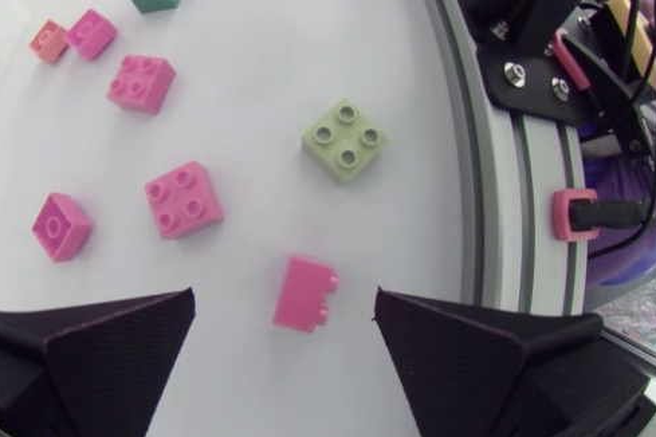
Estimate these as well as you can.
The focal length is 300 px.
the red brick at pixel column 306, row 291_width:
21 mm
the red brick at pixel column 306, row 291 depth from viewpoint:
129 mm
